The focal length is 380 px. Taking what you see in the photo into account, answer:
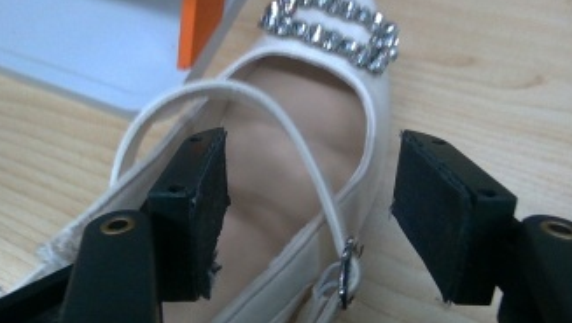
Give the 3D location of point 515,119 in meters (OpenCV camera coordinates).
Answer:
(0.110, -0.020, 0.185)

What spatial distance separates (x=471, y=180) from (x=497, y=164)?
4.53 inches

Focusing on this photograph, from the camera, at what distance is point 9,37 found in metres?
0.204

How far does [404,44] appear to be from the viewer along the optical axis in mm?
204

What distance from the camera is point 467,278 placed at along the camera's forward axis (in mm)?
78

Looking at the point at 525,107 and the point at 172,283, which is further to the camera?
the point at 525,107

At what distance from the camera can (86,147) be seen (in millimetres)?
183

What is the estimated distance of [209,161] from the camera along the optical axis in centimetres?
8.5

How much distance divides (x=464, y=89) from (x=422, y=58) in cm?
2.7

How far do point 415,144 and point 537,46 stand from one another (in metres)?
0.157

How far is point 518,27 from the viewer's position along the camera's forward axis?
20.6cm

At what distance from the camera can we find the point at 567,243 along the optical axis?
6.5 cm

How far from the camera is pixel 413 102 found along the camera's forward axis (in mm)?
190

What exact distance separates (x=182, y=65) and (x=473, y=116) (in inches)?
5.68

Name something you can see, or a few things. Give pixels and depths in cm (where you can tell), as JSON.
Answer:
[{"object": "white sandal", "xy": [289, 161], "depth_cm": 17.6}, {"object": "wooden table", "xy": [516, 39], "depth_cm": 20.3}, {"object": "rhinestone buckle", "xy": [333, 18], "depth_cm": 15.6}, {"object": "small strap clasp", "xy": [347, 269]}]

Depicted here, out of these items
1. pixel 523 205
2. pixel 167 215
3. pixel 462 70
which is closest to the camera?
pixel 167 215

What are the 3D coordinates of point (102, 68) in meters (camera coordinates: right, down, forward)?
(-0.097, -0.049, 0.195)

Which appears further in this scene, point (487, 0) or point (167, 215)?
point (487, 0)
